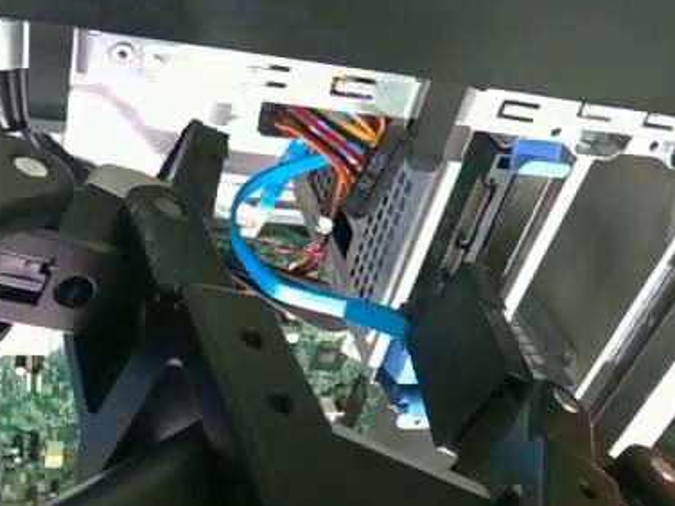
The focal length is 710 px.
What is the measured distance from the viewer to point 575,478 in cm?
9.9

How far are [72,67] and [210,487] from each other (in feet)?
0.370

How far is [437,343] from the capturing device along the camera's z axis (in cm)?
15.5

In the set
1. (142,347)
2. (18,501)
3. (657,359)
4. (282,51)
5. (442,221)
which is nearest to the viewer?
(142,347)

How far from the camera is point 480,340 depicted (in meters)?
0.143

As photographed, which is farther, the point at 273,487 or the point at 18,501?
the point at 18,501

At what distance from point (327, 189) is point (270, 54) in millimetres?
156

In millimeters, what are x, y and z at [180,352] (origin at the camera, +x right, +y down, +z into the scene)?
(-20, 13, 89)

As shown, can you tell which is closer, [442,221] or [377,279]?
[442,221]

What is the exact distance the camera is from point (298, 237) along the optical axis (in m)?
0.349

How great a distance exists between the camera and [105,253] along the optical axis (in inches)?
4.13

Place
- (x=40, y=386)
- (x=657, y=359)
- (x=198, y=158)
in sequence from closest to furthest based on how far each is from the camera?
1. (x=198, y=158)
2. (x=657, y=359)
3. (x=40, y=386)

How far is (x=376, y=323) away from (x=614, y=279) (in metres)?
0.126

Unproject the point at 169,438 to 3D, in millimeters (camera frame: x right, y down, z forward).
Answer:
(-19, 21, 81)

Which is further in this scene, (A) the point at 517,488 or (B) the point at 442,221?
(B) the point at 442,221

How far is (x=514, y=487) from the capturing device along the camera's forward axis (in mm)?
102

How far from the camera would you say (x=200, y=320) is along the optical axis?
0.086 m

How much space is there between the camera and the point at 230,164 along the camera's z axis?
14.64 inches

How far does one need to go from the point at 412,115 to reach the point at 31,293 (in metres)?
0.110

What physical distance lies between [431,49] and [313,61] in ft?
0.094

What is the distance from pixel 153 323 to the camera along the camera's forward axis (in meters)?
0.097

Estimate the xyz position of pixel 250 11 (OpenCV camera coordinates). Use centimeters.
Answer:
(-1.9, -5.2, 15.3)

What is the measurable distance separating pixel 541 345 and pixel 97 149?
230mm
